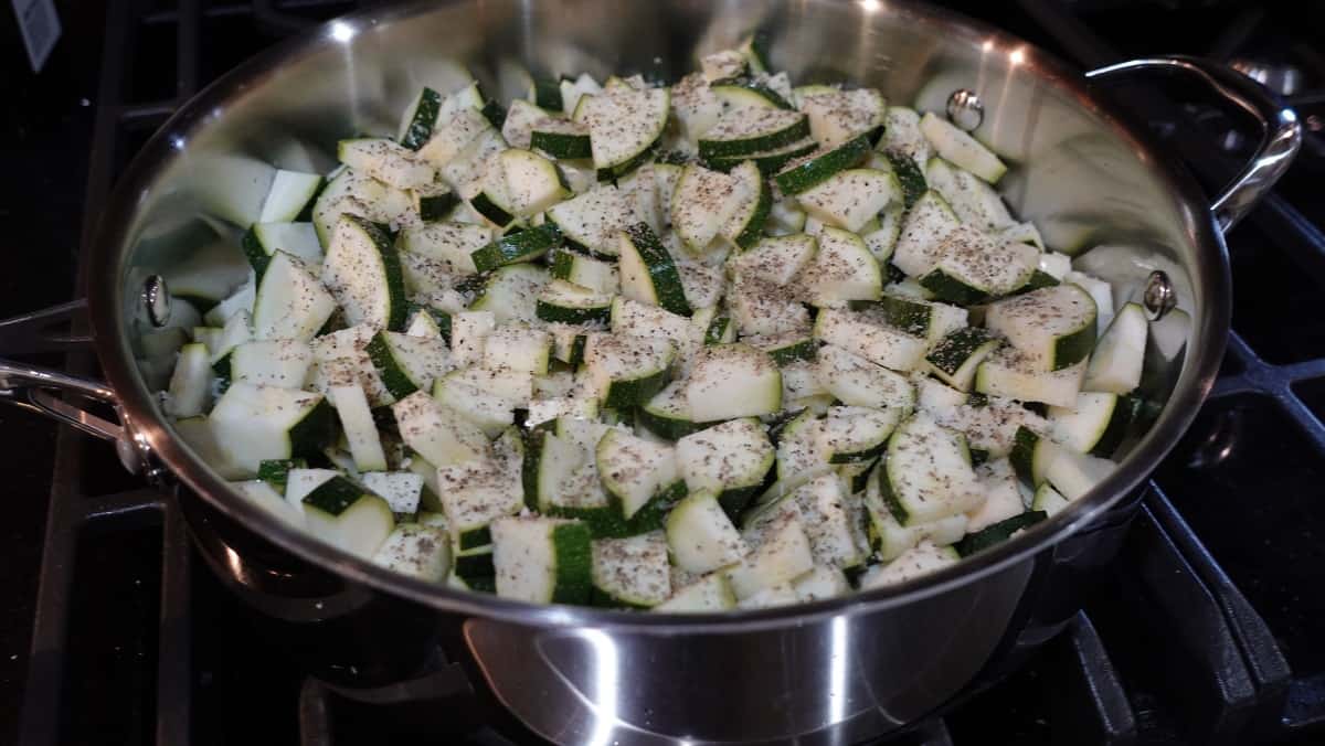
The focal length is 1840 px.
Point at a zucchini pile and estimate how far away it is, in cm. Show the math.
Position in the image: (658, 348)
Edges: (188, 348), (1142, 348)
Span in pixels = 1142 − 188 = 954 px
Real span ≈ 26.5 cm
Distance = focal length × real span ÷ span in pixels = 1840 × 26.5 ÷ 954 = 51.1 cm
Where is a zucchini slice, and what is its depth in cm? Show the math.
Position in the image: (271, 424)
Edges: (211, 424), (334, 423)
Span in pixels = √((334 − 211)² + (424 − 423)²) = 123 px
Real span ≈ 3.2 cm
Distance = focal length × real span ÷ span in pixels = 1840 × 3.2 ÷ 123 = 47.9 cm
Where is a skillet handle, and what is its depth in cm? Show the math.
Position in the image: (1247, 103)
Edges: (1170, 57), (1279, 177)
Span in pixels = √((1279 − 1170)² + (177 − 57)²) = 162 px
Real span ≈ 4.3 cm
Distance = focal length × real span ÷ span in pixels = 1840 × 4.3 ÷ 162 = 48.8 cm
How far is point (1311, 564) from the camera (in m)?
0.519
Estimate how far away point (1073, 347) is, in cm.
50.7
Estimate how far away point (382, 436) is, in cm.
50.3
